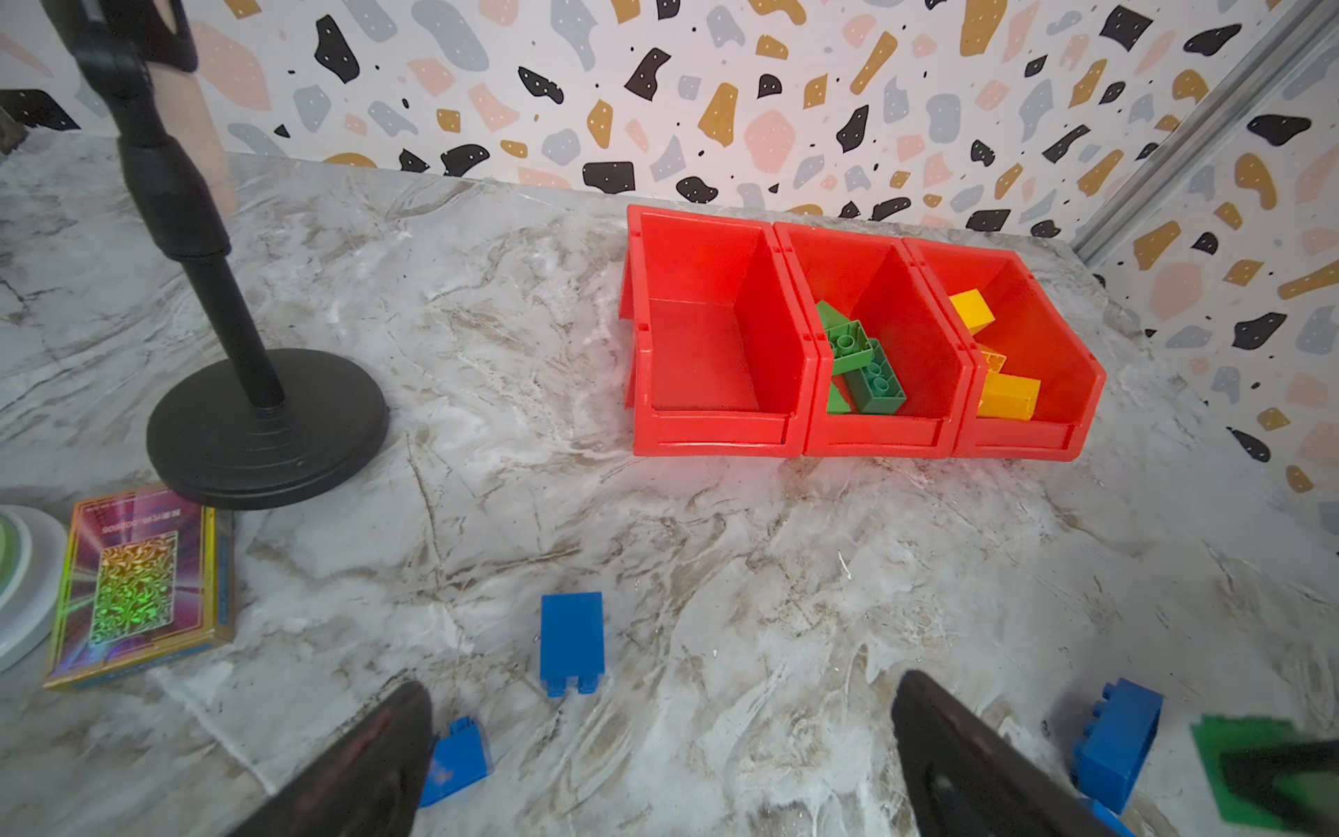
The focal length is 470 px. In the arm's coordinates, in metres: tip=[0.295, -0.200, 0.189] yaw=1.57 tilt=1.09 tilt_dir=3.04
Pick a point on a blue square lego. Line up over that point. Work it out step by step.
Blue square lego: at (569, 614)
Spot straight below the gripper: (588, 765)
Offset right in the picture ≈ -0.017 m
Offset up in the picture ≈ 0.060 m
Picture right, in the arm's axes = (cos(yaw), sin(yaw)) = (cos(1.57), sin(1.57)) = (0.001, 1.000)
Picture up, in the arm's axes = (-sin(yaw), cos(yaw)) = (-1.000, 0.001)
Move = offset right × picture right + offset up × picture up = -0.017 × (0.001, 1.000) + 0.060 × (-1.000, 0.001) = (-0.060, -0.017) m
Goal = tip + move = (0.295, -0.200) + (-0.060, -0.017) = (0.235, -0.217) m
Length of the move = √((-0.060)² + (-0.017)²) = 0.062 m
Lined up before the move (within 0.02 m)? 0.062 ≥ 0.02, so no
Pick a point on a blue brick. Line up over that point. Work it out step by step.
Blue brick: at (1118, 736)
Spot straight below the gripper: (588, 765)
Offset right in the picture ≈ 0.297 m
Offset up in the picture ≈ 0.010 m
Picture right, in the arm's axes = (cos(yaw), sin(yaw)) = (cos(1.57), sin(1.57)) = (0.001, 1.000)
Picture up, in the arm's axes = (-sin(yaw), cos(yaw)) = (-1.000, 0.001)
Move = offset right × picture right + offset up × picture up = 0.297 × (0.001, 1.000) + 0.010 × (-1.000, 0.001) = (-0.010, 0.297) m
Goal = tip + move = (0.295, -0.200) + (-0.010, 0.297) = (0.285, 0.097) m
Length of the move = √((-0.010)² + 0.297²) = 0.297 m
Lined up before the move (within 0.02 m)? 0.297 ≥ 0.02, so no
